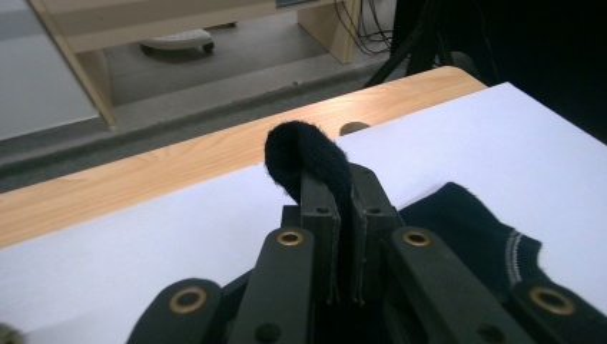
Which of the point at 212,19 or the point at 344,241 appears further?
the point at 212,19

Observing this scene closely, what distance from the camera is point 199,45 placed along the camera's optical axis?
166.2 cm

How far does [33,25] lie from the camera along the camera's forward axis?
3.191 feet

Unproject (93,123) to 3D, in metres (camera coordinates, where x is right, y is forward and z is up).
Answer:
(-0.872, 1.277, 0.199)

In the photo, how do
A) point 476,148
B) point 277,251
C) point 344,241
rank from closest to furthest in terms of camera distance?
point 277,251 < point 344,241 < point 476,148

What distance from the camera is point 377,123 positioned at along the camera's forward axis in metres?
0.433

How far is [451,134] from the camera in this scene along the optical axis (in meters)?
0.388

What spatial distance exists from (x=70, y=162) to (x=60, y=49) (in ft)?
1.349

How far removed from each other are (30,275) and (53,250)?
0.025 metres

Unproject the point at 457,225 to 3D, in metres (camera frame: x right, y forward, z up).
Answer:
(0.144, 0.290, -0.050)

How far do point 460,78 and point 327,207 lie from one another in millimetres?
520

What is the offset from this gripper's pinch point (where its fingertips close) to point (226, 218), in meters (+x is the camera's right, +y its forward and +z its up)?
(-0.086, 0.194, -0.039)

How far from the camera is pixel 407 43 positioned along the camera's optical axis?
1.333 metres

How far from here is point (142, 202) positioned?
0.319m

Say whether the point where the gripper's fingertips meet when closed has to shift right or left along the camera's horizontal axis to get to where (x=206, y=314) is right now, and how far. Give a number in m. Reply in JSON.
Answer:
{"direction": "left", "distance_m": 0.026}

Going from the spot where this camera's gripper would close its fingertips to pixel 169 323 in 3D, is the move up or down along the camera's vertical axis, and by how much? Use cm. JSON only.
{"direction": "down", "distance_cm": 1.7}

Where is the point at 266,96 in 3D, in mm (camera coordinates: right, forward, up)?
(-176, 1468, 355)

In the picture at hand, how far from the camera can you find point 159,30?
3.857ft

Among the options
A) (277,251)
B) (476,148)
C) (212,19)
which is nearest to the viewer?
(277,251)

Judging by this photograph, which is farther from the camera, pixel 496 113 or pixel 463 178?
pixel 496 113

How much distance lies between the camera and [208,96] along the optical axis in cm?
146.5

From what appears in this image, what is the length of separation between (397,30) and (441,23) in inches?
8.14

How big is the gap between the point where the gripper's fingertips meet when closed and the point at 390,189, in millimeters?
232

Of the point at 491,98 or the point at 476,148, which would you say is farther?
the point at 491,98

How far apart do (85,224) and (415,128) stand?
38.5cm

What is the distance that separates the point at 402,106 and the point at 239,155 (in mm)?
248

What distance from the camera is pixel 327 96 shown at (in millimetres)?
1468
